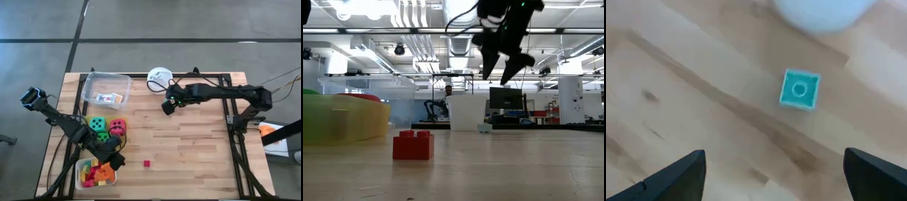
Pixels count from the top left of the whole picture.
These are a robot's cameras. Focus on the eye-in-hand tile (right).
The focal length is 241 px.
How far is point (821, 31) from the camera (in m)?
0.246
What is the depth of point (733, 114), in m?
0.248
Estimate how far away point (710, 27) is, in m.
0.260
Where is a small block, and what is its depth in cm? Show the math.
Position in the image: (801, 89)
Edges: (796, 107), (803, 71)
Size in pixels = sqrt((803 - 796)**2 + (107 - 71)**2) = 37 px
True size ~ 3.5 cm
Depth = focal length * true size / size in pixels = 241 * 3.5 / 37 = 22.8 cm
